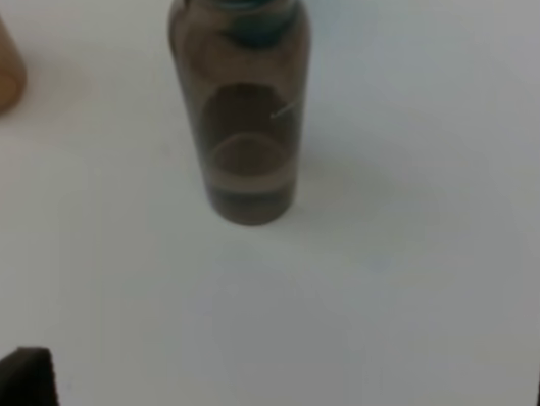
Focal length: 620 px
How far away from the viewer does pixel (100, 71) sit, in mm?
About 448mm

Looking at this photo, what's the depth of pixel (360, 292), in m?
About 0.396m

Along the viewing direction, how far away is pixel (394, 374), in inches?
About 14.9in

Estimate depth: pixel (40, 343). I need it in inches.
About 14.6in

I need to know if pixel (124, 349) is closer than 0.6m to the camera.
Yes

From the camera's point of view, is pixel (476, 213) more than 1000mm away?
No

